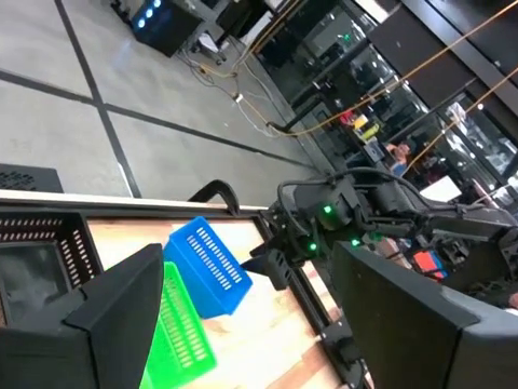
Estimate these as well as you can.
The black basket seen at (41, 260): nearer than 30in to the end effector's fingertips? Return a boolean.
True
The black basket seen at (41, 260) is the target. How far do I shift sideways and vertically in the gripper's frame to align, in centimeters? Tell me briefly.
It's 22.0cm to the left and 15.7cm down.
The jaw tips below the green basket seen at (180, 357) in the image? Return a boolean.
False.
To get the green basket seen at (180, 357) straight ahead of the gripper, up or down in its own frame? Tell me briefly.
Move down.
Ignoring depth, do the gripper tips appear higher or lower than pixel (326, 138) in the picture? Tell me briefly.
In the picture, the gripper tips appear lower than pixel (326, 138).
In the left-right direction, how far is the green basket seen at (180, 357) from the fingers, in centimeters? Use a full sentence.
Measured left/right from the fingertips, the green basket seen at (180, 357) sits 5.7cm to the left.
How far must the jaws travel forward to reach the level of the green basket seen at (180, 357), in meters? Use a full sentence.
The approach-axis offset between the TCP and the green basket seen at (180, 357) is 0.254m.
